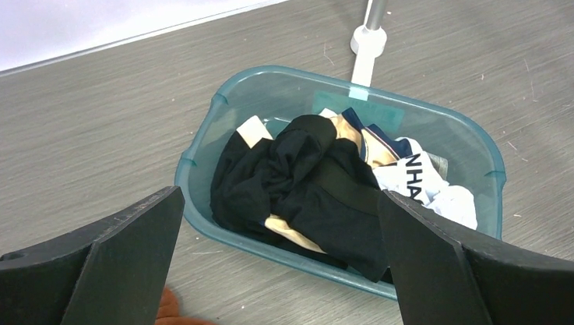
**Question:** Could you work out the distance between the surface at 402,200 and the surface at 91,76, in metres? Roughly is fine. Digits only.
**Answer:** 0.58

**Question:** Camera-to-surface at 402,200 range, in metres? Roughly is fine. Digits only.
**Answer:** 0.12

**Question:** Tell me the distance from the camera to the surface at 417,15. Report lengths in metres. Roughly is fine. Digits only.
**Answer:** 0.64

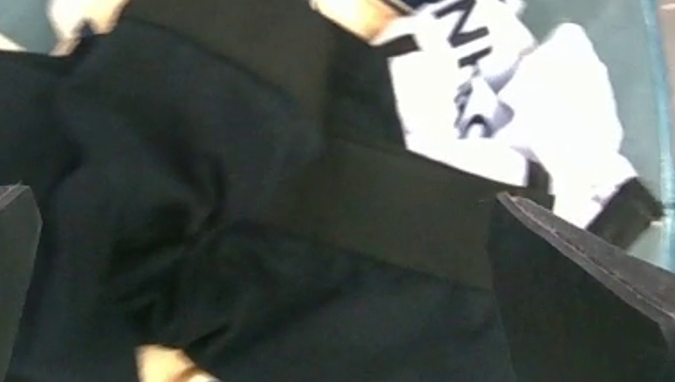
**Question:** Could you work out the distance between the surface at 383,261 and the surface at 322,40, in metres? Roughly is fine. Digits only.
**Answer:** 0.08

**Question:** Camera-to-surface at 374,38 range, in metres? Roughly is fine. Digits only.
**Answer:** 0.31

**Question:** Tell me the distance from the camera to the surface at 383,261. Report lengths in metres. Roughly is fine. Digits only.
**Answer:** 0.28

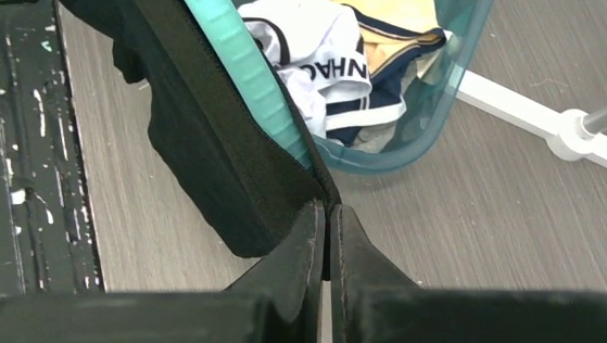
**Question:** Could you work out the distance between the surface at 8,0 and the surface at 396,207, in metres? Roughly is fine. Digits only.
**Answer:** 0.45

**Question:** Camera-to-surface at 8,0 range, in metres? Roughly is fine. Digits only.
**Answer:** 0.49

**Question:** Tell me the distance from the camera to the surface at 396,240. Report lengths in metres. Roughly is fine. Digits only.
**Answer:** 0.49

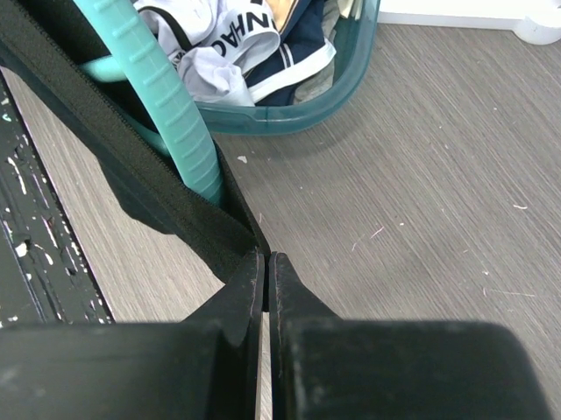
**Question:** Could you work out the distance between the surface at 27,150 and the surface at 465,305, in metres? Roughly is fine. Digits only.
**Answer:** 0.48

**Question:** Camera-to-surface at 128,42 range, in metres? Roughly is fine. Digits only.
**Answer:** 0.11

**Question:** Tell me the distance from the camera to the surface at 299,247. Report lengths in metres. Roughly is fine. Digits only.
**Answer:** 0.37

